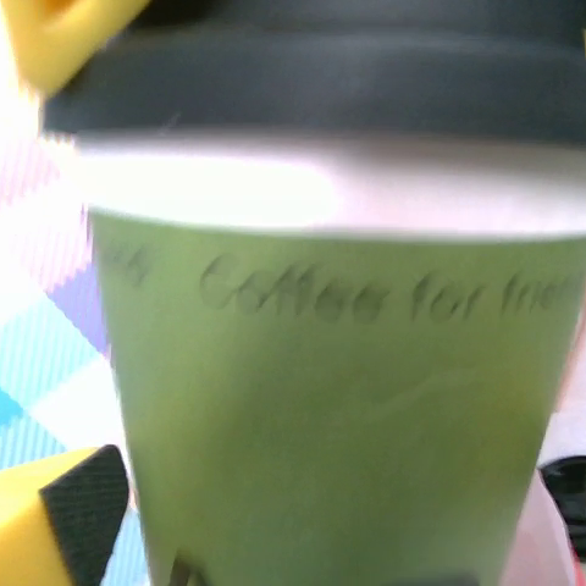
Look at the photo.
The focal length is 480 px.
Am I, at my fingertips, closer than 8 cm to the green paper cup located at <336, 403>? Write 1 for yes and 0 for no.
1
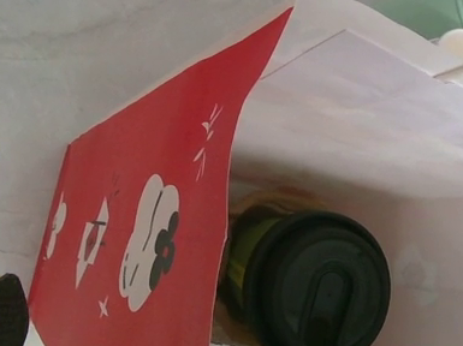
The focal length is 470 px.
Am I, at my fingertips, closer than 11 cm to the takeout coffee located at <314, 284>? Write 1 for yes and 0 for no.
0
